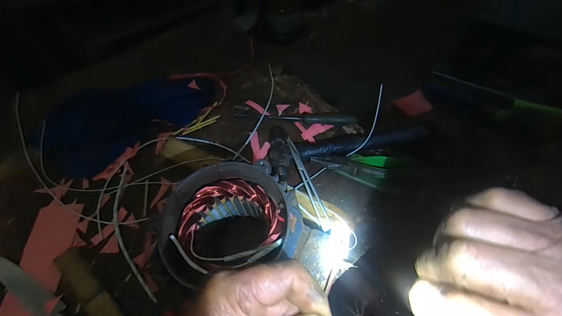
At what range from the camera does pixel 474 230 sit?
0.14 m

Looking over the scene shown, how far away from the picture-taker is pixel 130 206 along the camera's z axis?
0.45 meters

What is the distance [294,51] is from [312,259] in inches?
65.64

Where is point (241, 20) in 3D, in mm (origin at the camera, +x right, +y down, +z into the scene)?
(-205, -717, 1351)

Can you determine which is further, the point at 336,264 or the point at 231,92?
the point at 231,92

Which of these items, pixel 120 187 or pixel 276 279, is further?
pixel 120 187

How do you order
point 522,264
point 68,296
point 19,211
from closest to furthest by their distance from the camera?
point 522,264
point 68,296
point 19,211

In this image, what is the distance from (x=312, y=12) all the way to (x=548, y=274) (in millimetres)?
1787

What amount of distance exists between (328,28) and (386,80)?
1.659 ft

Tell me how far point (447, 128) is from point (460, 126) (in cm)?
6.7

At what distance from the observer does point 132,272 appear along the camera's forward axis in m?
0.39

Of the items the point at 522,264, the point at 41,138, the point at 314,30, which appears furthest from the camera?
the point at 314,30

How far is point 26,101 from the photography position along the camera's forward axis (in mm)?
588

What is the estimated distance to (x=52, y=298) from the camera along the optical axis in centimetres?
37.4

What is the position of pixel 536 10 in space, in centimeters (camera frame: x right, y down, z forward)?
(123.5, -71.5, 125.3)

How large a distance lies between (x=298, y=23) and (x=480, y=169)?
1.30 meters

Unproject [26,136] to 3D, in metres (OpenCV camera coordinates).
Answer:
(-0.514, -0.044, 0.523)

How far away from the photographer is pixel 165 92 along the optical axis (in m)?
0.55

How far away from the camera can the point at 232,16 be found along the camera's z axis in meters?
1.33

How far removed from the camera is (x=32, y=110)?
0.56 m

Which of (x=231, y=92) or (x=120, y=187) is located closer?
(x=120, y=187)

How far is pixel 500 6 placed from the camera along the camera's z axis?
1376 mm

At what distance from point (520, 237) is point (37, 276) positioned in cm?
56.6
